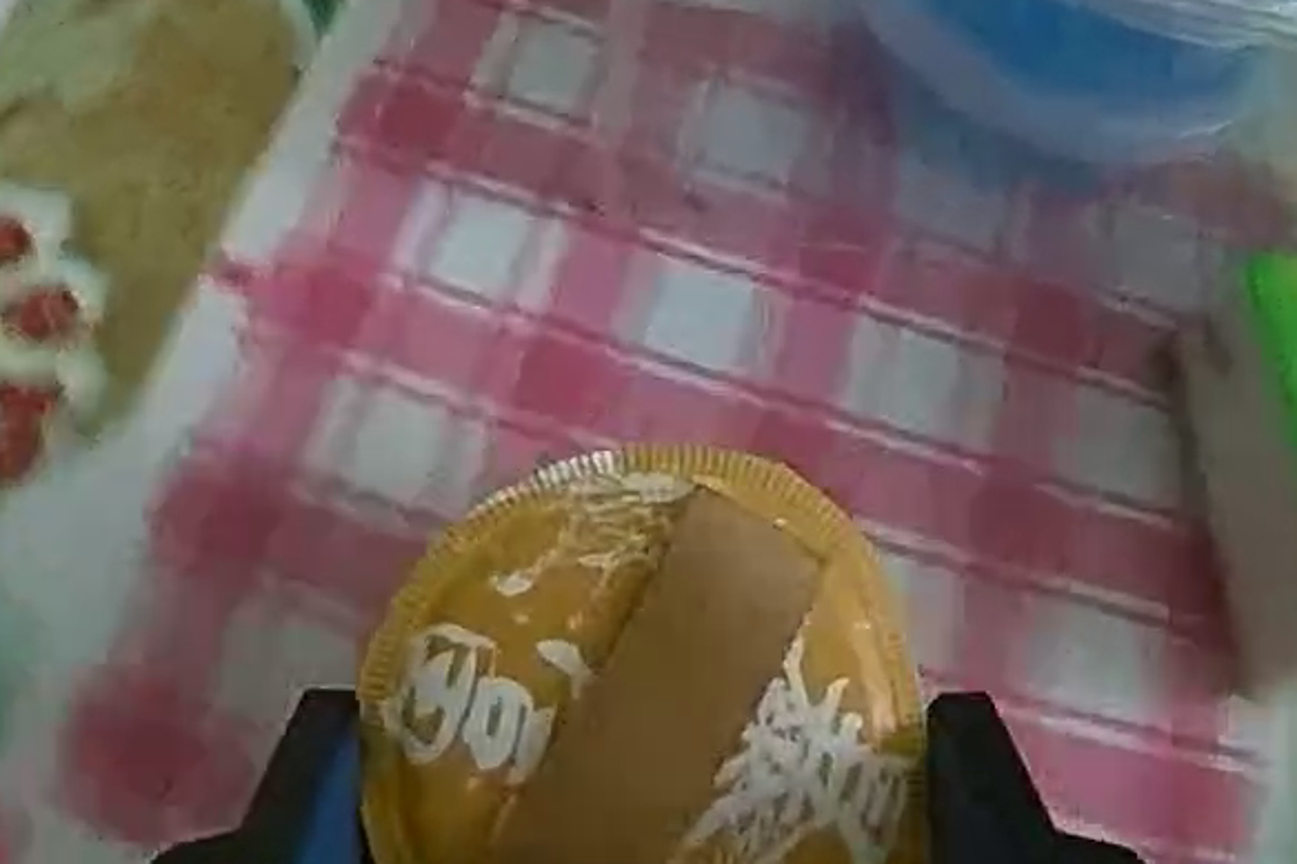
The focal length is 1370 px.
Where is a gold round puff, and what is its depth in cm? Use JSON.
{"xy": [636, 731], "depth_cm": 10.8}
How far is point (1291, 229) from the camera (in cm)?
15.6
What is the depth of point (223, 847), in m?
0.10
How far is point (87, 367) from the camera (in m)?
0.14
